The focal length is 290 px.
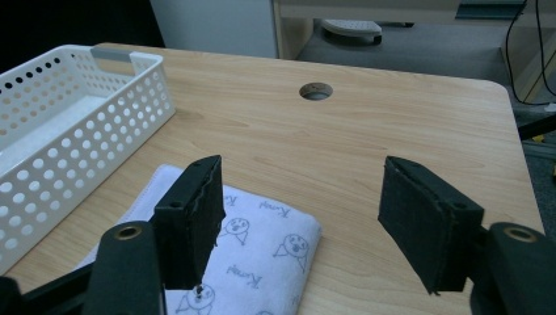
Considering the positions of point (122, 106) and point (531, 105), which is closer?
point (122, 106)

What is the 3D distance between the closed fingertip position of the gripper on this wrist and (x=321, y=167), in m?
0.205

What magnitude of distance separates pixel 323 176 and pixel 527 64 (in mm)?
1468

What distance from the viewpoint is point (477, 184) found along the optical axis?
0.278 metres

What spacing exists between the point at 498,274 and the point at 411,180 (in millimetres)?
32

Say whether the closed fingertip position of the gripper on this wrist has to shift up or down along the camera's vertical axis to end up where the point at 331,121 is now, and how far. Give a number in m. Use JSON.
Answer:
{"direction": "up", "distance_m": 0.053}

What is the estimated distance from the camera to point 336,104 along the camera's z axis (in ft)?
1.292

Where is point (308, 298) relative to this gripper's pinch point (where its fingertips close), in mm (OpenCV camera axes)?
(15, 102, 106)

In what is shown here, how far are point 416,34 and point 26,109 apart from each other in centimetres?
199.9

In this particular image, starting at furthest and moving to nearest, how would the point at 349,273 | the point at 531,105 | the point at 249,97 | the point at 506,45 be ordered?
the point at 506,45
the point at 531,105
the point at 249,97
the point at 349,273

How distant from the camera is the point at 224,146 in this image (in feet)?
1.164

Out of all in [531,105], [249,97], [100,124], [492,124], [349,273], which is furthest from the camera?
[531,105]

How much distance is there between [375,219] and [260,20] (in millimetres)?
1397

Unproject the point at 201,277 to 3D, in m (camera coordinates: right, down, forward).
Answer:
(-0.020, 0.032, 0.074)

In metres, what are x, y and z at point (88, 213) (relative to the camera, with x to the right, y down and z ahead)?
(-0.201, 0.060, 0.301)

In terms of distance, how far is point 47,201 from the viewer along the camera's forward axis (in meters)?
0.276

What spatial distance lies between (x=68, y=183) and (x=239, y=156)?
17.8 centimetres

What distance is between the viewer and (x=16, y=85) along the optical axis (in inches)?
15.42

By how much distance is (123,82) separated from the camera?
422 mm

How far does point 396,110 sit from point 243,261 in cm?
27.8

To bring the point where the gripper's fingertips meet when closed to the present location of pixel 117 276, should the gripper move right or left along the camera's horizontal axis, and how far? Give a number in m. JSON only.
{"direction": "left", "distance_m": 0.038}

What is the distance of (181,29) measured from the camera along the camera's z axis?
4.986ft

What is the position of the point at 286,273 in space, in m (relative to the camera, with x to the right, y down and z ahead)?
(0.007, 0.085, 0.207)

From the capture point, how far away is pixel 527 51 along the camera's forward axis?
1.261m

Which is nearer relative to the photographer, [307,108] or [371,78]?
[307,108]

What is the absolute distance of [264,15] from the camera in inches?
55.51
